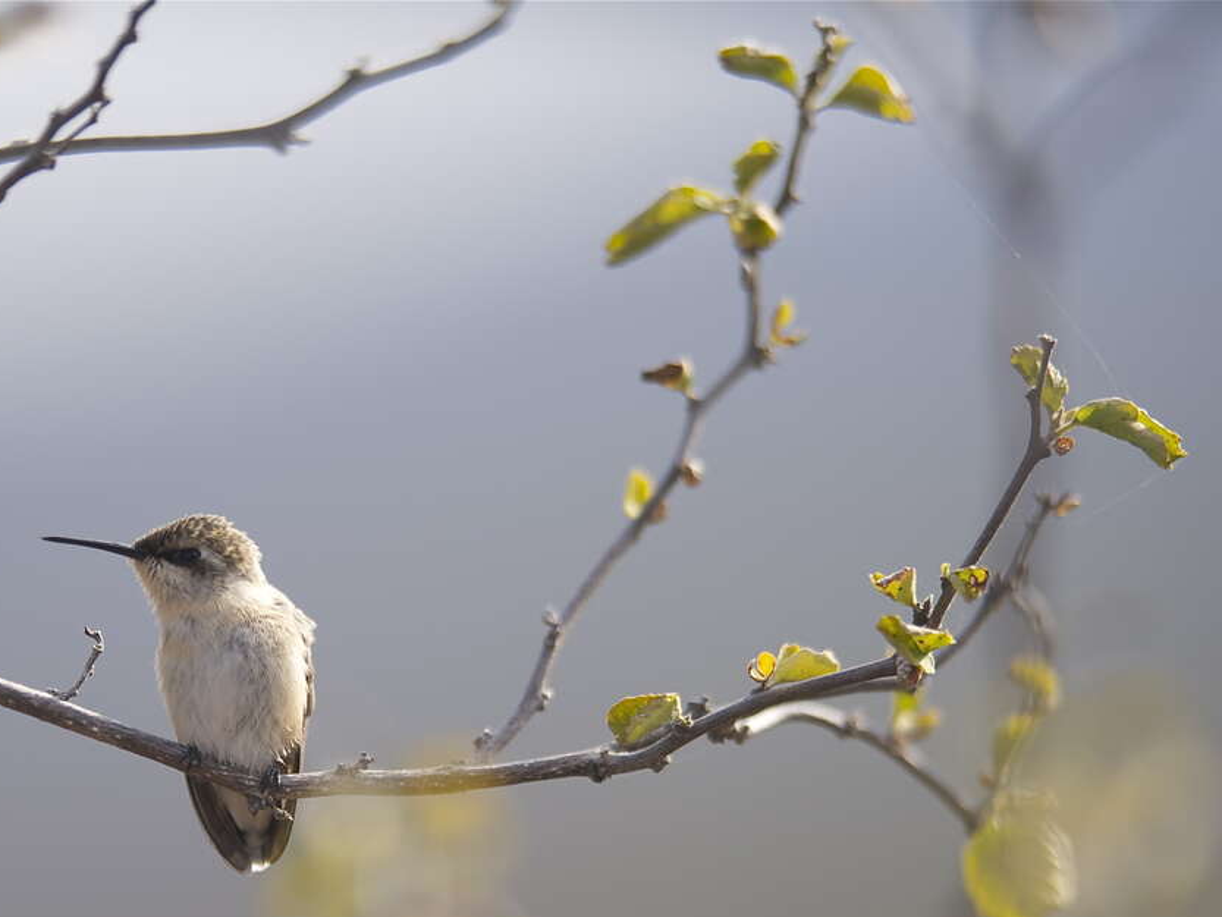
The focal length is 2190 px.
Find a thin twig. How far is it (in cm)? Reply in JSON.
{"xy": [679, 454], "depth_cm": 30.0}
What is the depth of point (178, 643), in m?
0.405
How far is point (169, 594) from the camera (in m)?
0.414
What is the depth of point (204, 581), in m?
0.415
